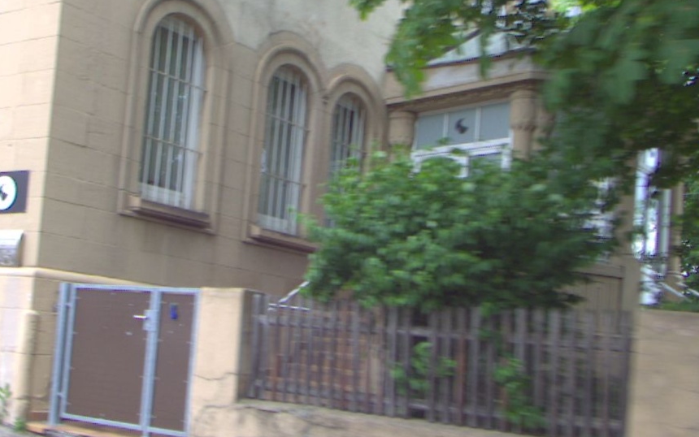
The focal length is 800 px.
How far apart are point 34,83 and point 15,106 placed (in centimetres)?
31

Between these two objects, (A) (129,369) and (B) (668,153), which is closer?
(A) (129,369)

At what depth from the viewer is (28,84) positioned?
7.69m

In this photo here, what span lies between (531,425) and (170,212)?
4.64 m

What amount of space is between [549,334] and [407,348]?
1012 mm

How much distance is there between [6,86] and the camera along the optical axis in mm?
7819

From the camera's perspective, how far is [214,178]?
9.08 meters

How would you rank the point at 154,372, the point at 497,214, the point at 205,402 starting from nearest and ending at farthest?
the point at 497,214
the point at 205,402
the point at 154,372

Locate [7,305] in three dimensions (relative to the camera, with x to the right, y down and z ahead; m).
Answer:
(-3.24, 0.77, 7.25)

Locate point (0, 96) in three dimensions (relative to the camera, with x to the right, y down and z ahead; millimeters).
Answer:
(-3490, -1187, 7822)

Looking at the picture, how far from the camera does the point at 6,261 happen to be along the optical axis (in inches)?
289

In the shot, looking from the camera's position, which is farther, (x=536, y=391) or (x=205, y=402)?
(x=205, y=402)

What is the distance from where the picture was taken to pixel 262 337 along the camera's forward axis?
6.40 m

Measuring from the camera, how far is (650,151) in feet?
23.3

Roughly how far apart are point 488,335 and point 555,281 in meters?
0.57

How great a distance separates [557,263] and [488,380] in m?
0.97

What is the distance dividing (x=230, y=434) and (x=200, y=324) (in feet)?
3.06

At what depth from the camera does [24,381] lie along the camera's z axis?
22.9 feet

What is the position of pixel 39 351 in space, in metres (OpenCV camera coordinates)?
(-2.89, 1.18, 7.12)

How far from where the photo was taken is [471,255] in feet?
18.5

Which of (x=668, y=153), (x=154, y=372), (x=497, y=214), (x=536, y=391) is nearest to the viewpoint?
(x=497, y=214)

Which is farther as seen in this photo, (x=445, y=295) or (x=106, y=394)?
(x=106, y=394)

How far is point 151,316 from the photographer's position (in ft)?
26.8
